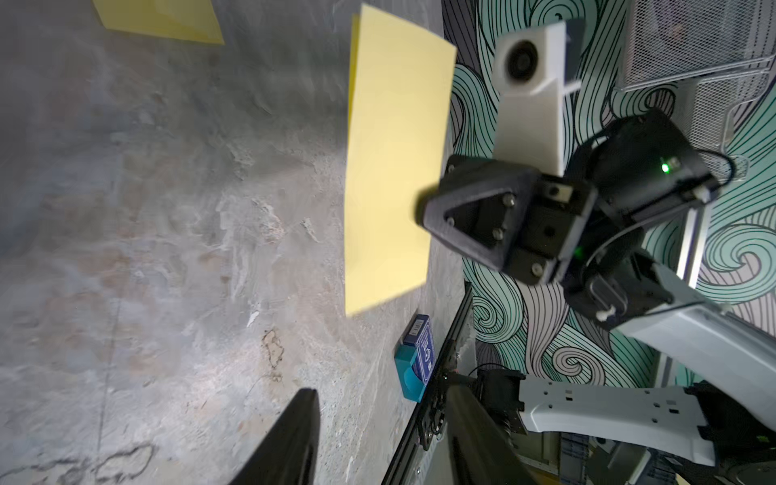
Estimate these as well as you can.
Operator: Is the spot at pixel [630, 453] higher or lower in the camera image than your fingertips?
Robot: lower
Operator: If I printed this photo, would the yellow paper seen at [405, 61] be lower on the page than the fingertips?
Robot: no
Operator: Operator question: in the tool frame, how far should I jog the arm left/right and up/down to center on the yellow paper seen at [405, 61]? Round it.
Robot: 1 centimetre right / 10 centimetres up
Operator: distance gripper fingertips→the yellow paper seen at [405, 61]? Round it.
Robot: 13 centimetres
